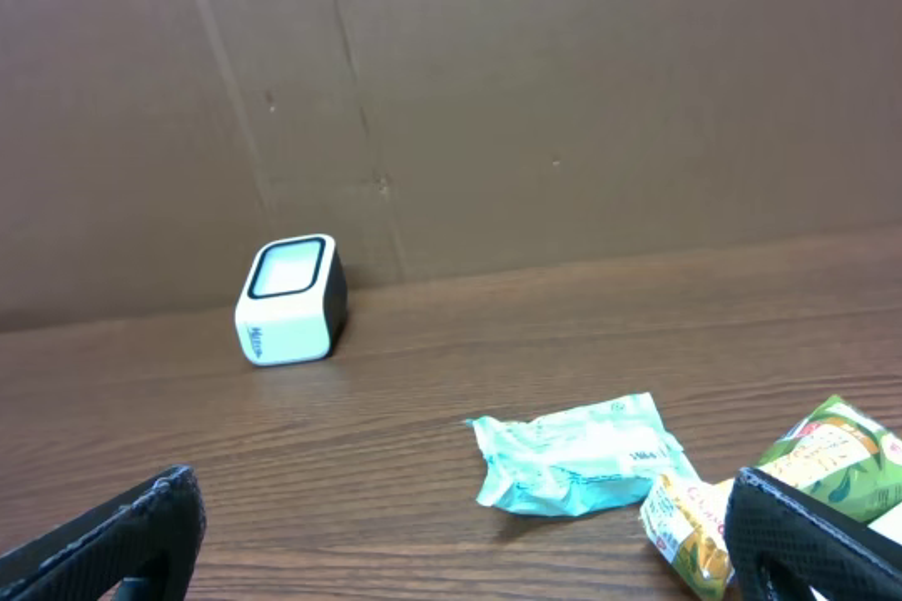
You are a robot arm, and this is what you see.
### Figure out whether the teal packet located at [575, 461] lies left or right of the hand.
Right

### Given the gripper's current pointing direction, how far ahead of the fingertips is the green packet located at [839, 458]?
127 millimetres

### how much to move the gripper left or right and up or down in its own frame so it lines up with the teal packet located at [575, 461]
Right by 66 millimetres / down by 147 millimetres

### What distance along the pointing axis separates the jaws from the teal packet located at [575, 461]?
176 millimetres

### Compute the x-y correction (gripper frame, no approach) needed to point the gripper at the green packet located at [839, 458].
Right by 176 millimetres / down by 102 millimetres

